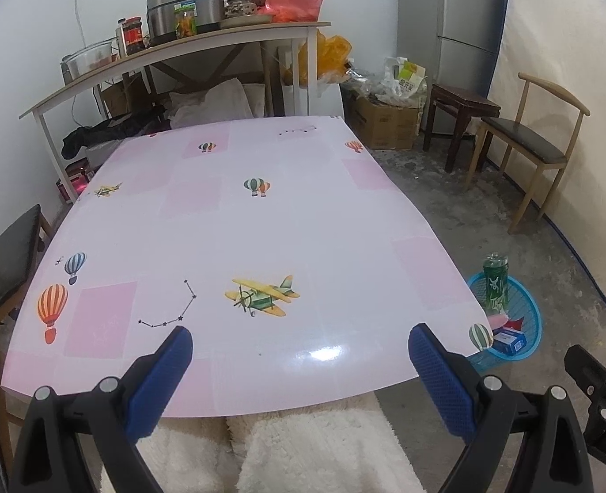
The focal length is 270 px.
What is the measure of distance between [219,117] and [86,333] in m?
1.296

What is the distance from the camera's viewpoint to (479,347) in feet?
0.664

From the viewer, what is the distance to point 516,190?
1.241m

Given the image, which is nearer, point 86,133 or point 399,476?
point 399,476

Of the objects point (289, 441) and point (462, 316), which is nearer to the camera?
point (289, 441)

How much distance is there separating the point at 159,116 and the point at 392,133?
1.266m

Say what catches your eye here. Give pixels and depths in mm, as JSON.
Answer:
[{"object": "pink table", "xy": [255, 238], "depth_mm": 313}, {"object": "bottle", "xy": [494, 284], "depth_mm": 535}, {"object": "yellow biplane", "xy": [262, 297], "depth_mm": 254}]

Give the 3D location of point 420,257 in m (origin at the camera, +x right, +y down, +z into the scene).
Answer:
(0.132, 0.012, 0.285)

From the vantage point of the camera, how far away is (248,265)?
0.284 metres

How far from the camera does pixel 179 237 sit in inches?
12.61

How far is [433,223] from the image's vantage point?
104.5cm

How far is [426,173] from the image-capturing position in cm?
132.8

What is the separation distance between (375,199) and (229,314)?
0.244m

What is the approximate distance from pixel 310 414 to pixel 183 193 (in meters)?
0.356

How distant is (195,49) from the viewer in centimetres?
61.8

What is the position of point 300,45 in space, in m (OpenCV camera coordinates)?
(-0.013, -1.238, 1.341)

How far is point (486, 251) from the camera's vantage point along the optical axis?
926 mm

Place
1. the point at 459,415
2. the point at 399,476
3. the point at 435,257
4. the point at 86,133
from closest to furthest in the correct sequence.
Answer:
the point at 459,415 → the point at 399,476 → the point at 435,257 → the point at 86,133
